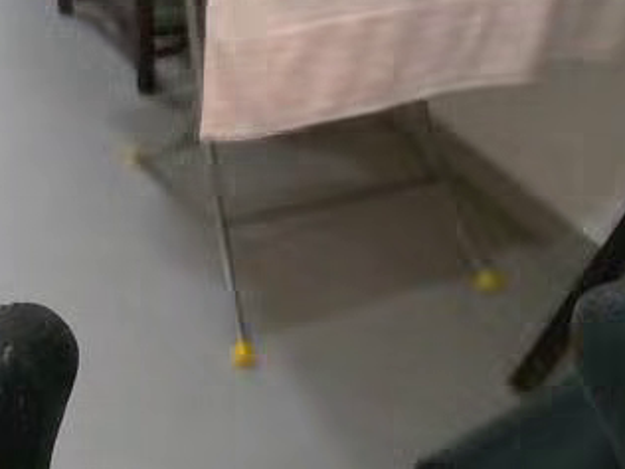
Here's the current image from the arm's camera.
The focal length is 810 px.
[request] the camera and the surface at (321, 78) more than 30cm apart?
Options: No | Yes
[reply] Yes
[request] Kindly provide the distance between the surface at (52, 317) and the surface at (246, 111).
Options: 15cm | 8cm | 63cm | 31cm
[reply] 63cm
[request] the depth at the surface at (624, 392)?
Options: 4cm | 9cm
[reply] 9cm
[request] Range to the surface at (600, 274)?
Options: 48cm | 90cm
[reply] 90cm
